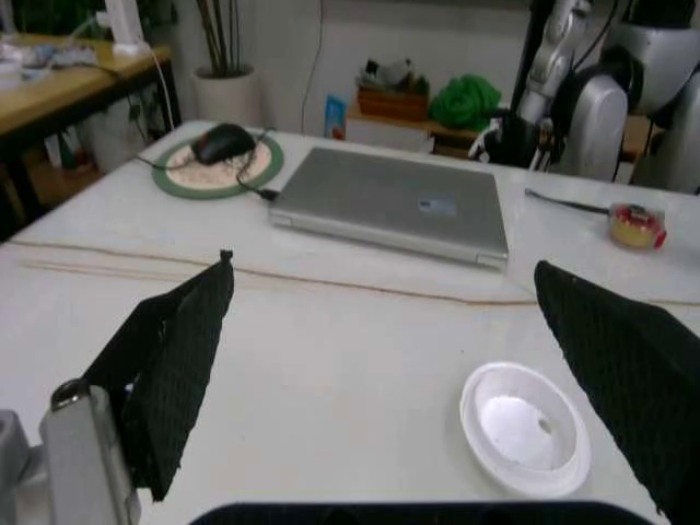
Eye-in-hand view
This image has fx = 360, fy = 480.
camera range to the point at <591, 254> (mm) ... 455
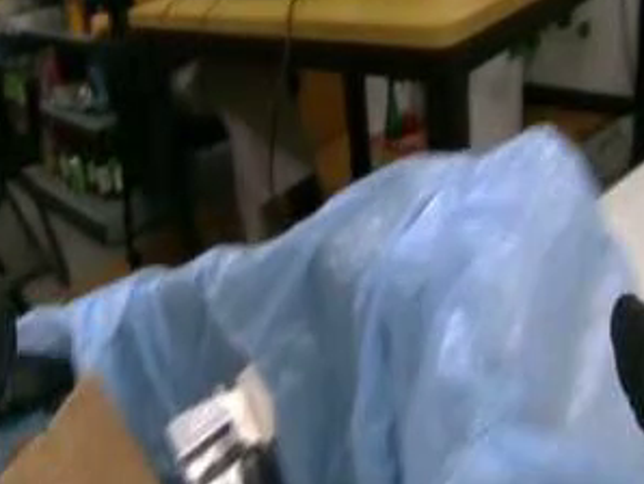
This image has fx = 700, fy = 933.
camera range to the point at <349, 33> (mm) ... 1234
